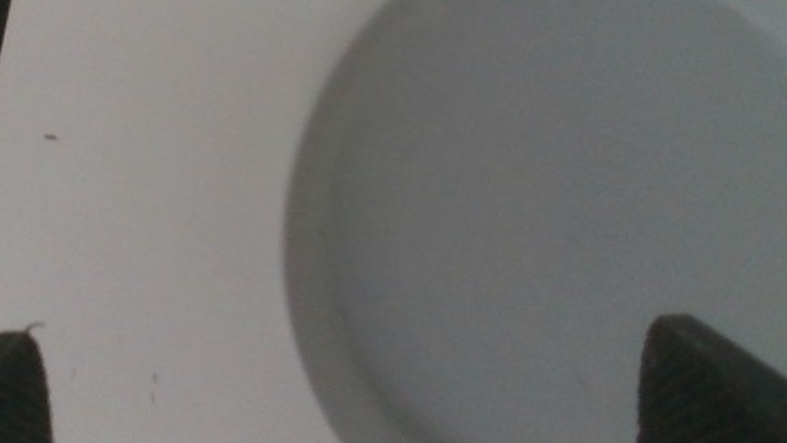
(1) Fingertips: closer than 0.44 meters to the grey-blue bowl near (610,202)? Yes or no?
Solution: yes
